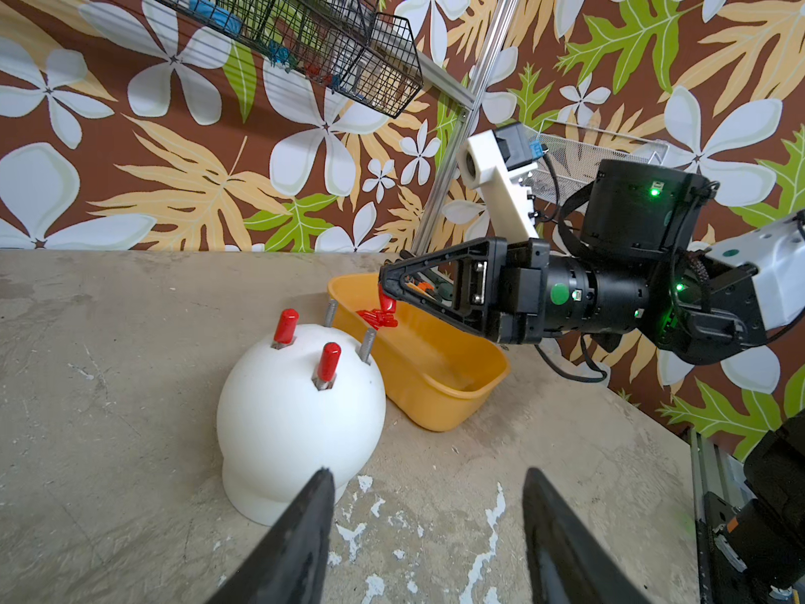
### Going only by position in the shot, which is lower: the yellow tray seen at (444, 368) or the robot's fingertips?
The robot's fingertips.

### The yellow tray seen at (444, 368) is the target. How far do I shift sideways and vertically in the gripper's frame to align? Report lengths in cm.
Right: 1.7 cm, then down: 22.1 cm.

